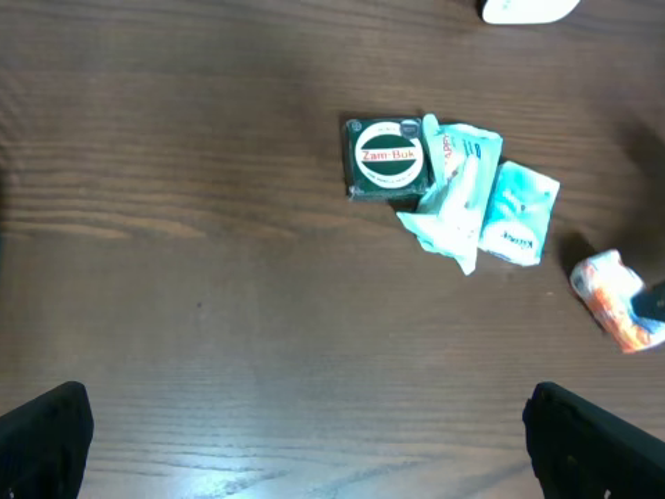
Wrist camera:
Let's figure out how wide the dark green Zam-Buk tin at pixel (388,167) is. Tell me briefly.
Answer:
Just about 6.5 cm.
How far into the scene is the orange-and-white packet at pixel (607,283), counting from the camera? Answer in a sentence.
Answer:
The camera is 35.4 cm from the orange-and-white packet at pixel (607,283).
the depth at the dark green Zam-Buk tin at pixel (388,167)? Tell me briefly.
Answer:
36.1 cm or so.
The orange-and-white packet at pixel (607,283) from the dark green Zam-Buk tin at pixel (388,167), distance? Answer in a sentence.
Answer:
That's roughly 19.7 cm.
